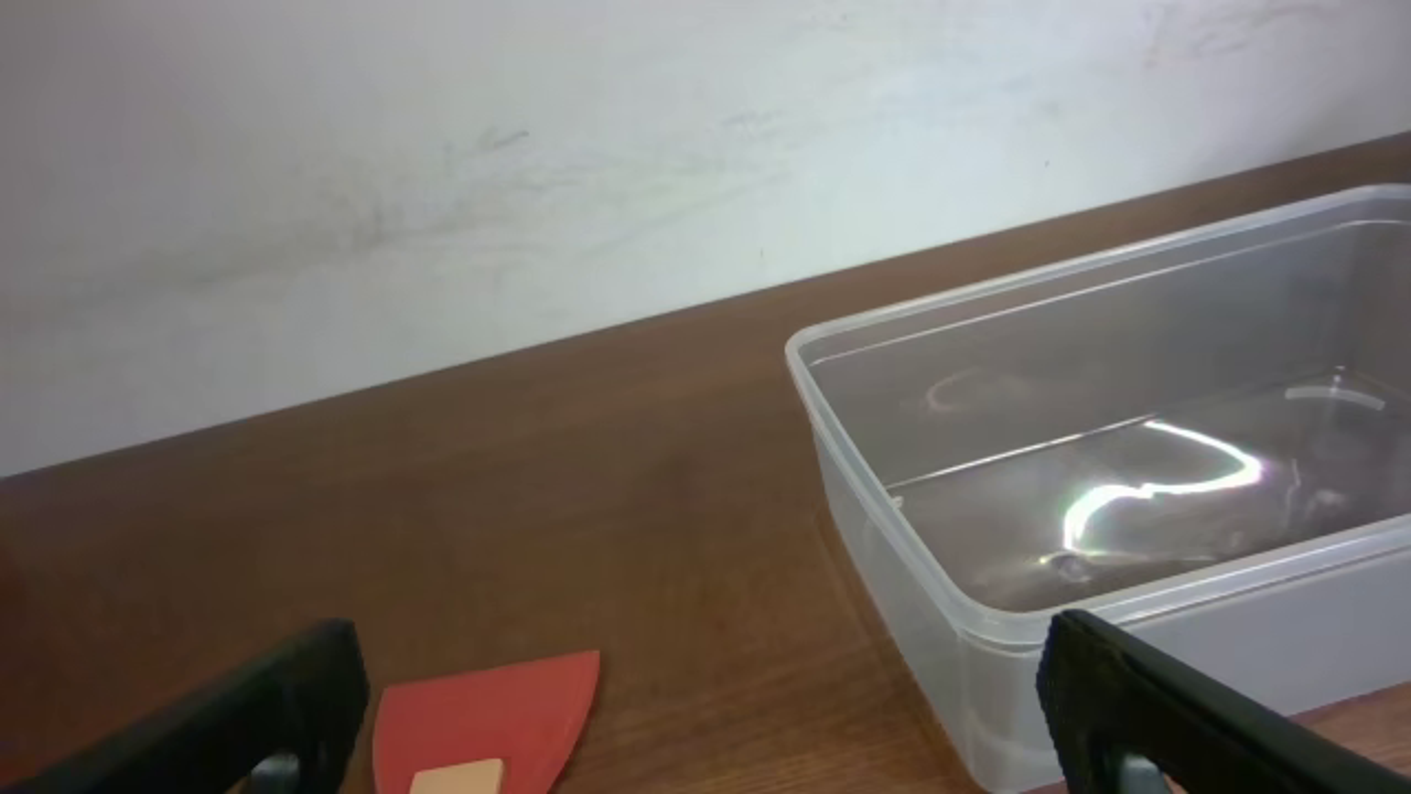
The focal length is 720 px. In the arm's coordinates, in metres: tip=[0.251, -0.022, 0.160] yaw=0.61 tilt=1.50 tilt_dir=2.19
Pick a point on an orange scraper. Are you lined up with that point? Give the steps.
Orange scraper: pixel (501, 715)
Going straight down, the gripper lands: below the picture
Error right in the picture ≈ -0.115 m
Error up in the picture ≈ 0.120 m
Picture right, in the arm's axes = (cos(yaw), sin(yaw)) = (cos(0.61), sin(0.61)) = (0.820, 0.573)
Picture up, in the arm's axes = (-sin(yaw), cos(yaw)) = (-0.573, 0.820)
Move = error right × picture right + error up × picture up = -0.115 × (0.820, 0.573) + 0.120 × (-0.573, 0.820) = (-0.163, 0.033) m
Goal = tip + move = (0.251, -0.022) + (-0.163, 0.033) = (0.088, 0.011) m
Length of the move = √((-0.163)² + 0.033²) = 0.166 m
Lined up (within 0.02 m)? 0.166 ≥ 0.02, so no
